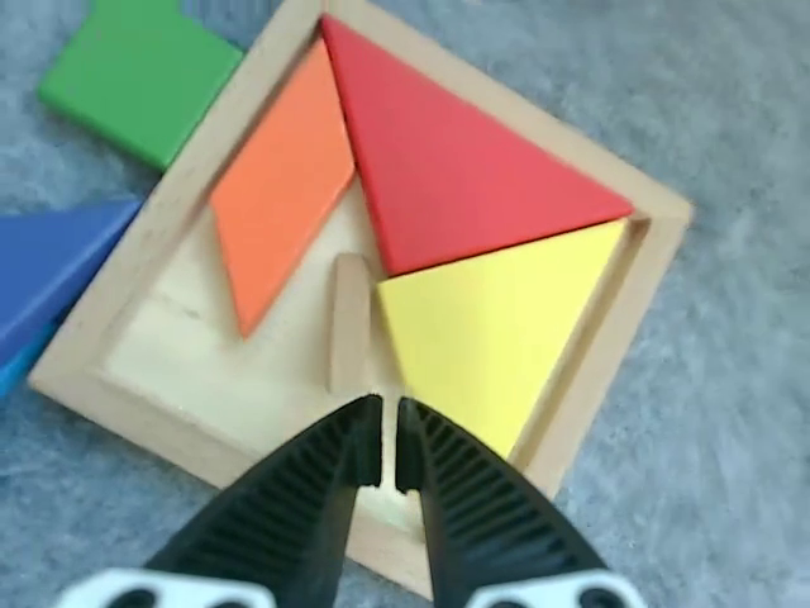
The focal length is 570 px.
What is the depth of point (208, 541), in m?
0.082
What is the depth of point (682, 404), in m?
0.159
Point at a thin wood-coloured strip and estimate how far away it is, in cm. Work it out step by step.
Pixel: (346, 322)
Opposite edges: (347, 394), (353, 254)
Size in pixels = sqrt((353 - 347)^2 + (394 - 254)^2) = 140 px
True size: about 3.6 cm
Depth = focal length * true size / size in pixels = 570 * 3.6 / 140 = 14.7 cm
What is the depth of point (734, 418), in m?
0.161
